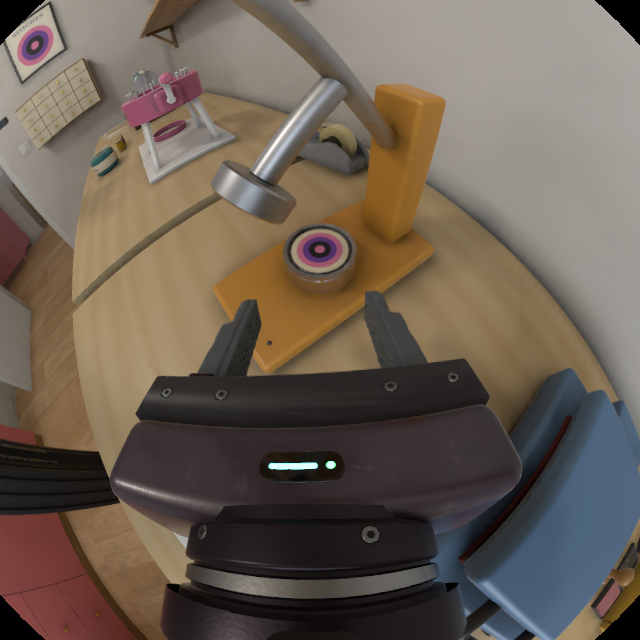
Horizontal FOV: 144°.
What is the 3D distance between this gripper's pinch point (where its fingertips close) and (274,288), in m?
0.106

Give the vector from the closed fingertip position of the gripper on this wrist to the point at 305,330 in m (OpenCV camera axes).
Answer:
(-0.008, 0.017, 0.073)

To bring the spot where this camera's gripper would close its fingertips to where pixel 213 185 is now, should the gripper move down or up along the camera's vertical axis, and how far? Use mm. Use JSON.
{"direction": "up", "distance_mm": 71}

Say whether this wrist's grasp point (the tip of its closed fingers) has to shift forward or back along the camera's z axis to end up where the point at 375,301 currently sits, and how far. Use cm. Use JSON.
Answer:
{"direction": "back", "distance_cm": 2.0}

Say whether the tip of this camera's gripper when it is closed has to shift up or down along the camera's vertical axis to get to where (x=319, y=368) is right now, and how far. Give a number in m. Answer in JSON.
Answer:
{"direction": "down", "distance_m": 0.054}

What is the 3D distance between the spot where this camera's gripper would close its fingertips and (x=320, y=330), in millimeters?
77

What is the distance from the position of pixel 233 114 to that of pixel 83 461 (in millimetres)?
1073

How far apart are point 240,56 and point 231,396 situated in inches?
37.46

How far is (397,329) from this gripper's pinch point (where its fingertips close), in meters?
0.064

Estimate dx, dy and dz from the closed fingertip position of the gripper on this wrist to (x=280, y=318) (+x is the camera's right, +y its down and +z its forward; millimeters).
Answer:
(-33, 6, 80)

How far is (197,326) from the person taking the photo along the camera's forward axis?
0.266 m

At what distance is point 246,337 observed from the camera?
0.132 meters

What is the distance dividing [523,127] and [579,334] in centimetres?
29.6

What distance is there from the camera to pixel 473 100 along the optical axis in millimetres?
197

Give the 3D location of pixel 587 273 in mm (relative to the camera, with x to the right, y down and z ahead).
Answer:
(355, -62, 198)

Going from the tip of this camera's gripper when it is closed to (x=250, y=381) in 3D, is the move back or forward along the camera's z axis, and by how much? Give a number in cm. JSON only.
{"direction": "back", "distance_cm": 8.8}

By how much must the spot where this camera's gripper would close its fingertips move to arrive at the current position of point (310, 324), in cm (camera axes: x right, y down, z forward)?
(-0.3, 1.2, 7.6)

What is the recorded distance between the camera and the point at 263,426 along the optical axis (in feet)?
0.205

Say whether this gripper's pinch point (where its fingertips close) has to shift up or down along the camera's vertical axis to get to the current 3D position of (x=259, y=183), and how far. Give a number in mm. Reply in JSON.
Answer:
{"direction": "up", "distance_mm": 67}

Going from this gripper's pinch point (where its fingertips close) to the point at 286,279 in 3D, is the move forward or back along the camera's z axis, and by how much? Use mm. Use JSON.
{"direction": "forward", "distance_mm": 98}
